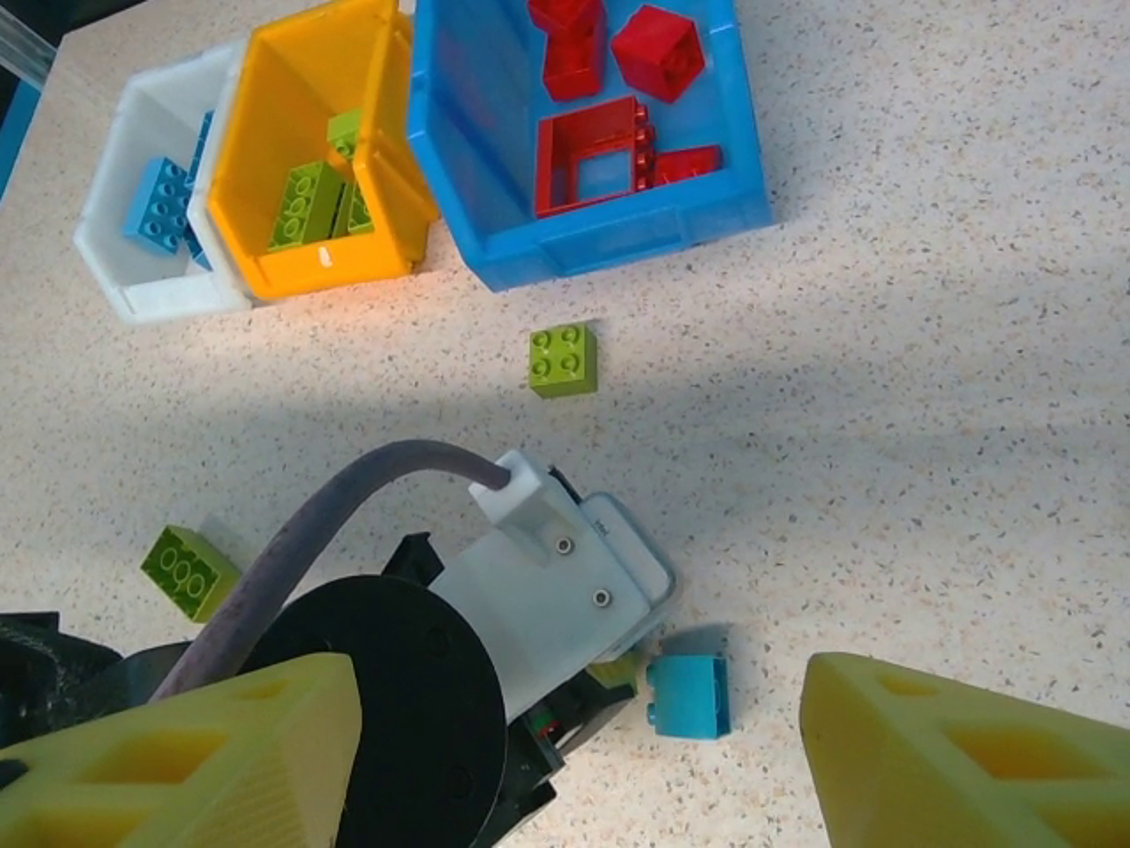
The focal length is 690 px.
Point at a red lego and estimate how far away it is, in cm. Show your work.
Location: (610, 128)
Opposite edges: (537, 170), (654, 138)
Apparent size = sqrt((654 - 537)^2 + (170 - 138)^2) = 121 px
Real size ≈ 6.7 cm
Depth = focal length * real size / apparent size = 690 * 6.7 / 121 = 38.2 cm
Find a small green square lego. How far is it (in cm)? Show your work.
Location: (562, 352)
Opposite edges: (562, 327), (562, 396)
Apparent size = 396 - 327 = 69 px
Real size ≈ 3.6 cm
Depth = focal length * real size / apparent size = 690 * 3.6 / 69 = 36.0 cm
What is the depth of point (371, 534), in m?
0.393
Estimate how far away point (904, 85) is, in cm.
35.4
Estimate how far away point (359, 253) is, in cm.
41.3
